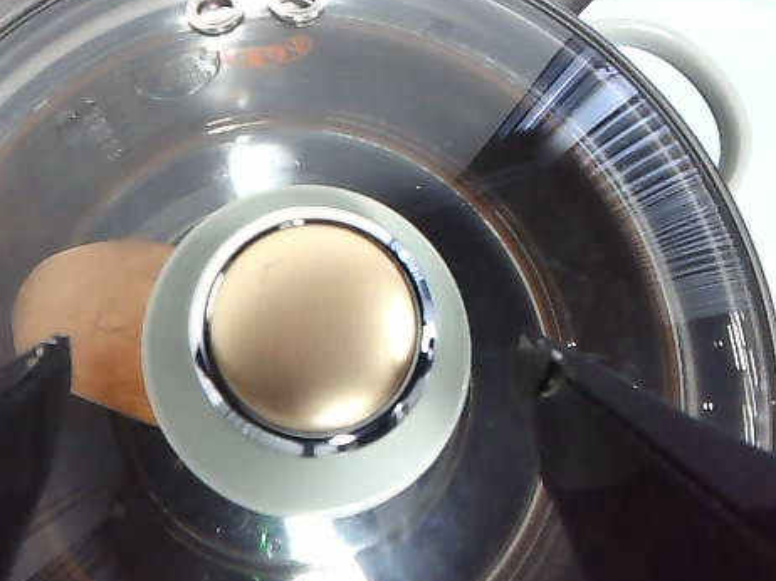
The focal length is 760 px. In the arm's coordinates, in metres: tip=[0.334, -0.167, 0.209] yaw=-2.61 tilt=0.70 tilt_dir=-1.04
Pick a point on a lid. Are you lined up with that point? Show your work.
Lid: at (217, 73)
Where the gripper would land if it went straight down: (294, 360)
Error right in the picture ~ -0.023 m
Error up in the picture ~ 0.098 m
Picture right, in the arm's axes = (cos(yaw), sin(yaw)) = (cos(-2.61), sin(-2.61)) = (-0.862, -0.507)
Picture up, in the arm's axes = (-sin(yaw), cos(yaw)) = (0.507, -0.862)
Move = error right * picture right + error up * picture up = -0.023 * (-0.862, -0.507) + 0.098 * (0.507, -0.862) = (0.070, -0.073) m
Goal = tip + move = (0.334, -0.167) + (0.070, -0.073) = (0.404, -0.240) m
Length of the move = sqrt(0.070**2 + (-0.073)**2) = 0.101 m
Lined up (within 0.02 m)? 0.101 >= 0.02, so no
